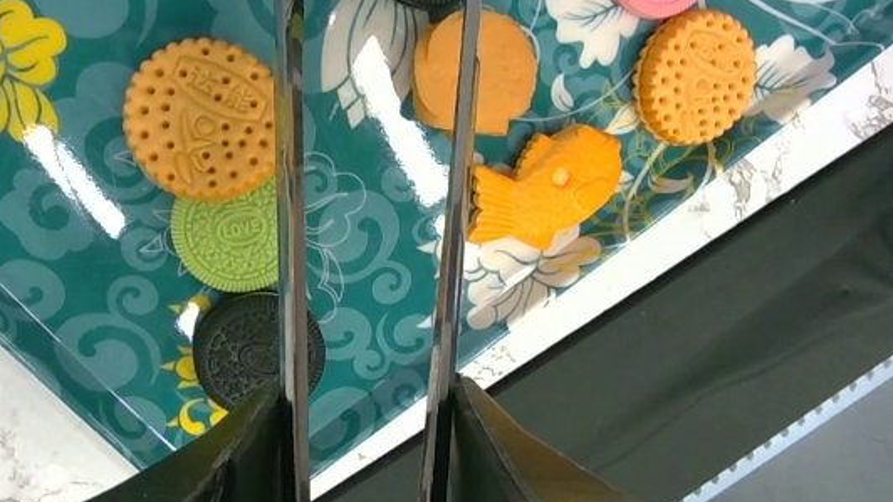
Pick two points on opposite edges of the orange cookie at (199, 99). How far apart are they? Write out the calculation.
Physical span ~ 4.6 cm
Endpoints: (199, 39), (199, 198)
Span in the image = 198 - 39 = 159 px
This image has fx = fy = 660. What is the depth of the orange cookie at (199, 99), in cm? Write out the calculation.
Distance = focal length * physical span / span in the image = 660 * 4.6 / 159 = 19.1 cm
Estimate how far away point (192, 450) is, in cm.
10.0
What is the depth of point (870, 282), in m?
0.312
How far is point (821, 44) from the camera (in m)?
0.262
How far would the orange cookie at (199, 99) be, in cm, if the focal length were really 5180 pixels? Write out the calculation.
Distance = focal length * physical span / span in the image = 5180 * 4.6 / 159 = 149.9 cm
